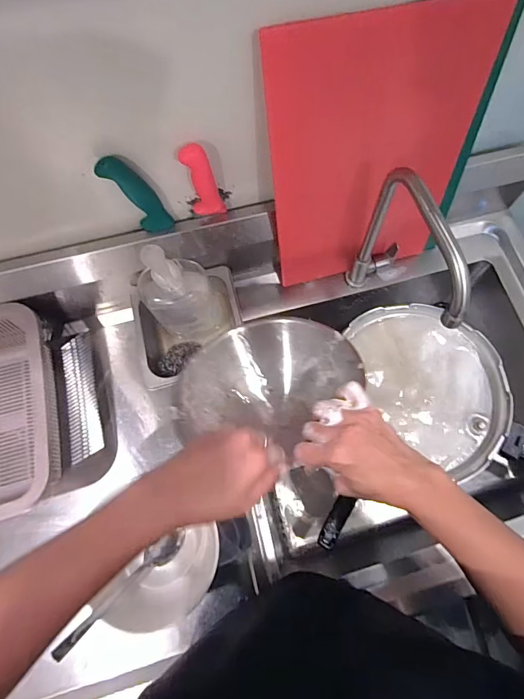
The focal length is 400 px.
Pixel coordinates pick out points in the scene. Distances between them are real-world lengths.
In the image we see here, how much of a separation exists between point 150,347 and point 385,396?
403 millimetres

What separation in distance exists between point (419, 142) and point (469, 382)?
40.9cm

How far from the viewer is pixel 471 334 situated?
67.3 centimetres

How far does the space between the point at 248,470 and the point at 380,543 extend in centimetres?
54.3

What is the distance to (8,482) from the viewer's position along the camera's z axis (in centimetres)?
63.6

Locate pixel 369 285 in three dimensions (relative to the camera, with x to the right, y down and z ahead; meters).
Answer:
(0.193, -0.116, 0.689)

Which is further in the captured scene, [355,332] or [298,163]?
[355,332]

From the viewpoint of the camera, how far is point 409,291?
2.923ft

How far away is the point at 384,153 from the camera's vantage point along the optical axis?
480mm

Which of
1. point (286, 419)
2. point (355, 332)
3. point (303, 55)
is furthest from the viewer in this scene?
point (355, 332)

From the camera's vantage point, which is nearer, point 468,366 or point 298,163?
point 298,163

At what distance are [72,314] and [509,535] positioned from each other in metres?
0.674

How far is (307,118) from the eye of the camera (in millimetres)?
426

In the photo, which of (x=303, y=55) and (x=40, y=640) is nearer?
(x=40, y=640)

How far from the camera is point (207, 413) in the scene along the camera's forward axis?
53.8 centimetres

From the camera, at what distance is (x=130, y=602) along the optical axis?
536 mm

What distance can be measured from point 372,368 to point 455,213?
361 mm

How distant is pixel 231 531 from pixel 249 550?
3.7 centimetres

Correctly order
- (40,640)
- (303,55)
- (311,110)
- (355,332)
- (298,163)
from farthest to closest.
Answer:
(355,332), (298,163), (311,110), (303,55), (40,640)

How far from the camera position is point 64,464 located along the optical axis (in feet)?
2.097

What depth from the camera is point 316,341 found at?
21.89 inches

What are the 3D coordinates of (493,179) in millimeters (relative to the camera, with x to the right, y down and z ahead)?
(429, -314, 680)

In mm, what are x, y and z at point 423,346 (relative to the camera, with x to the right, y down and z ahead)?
(291, -7, 690)
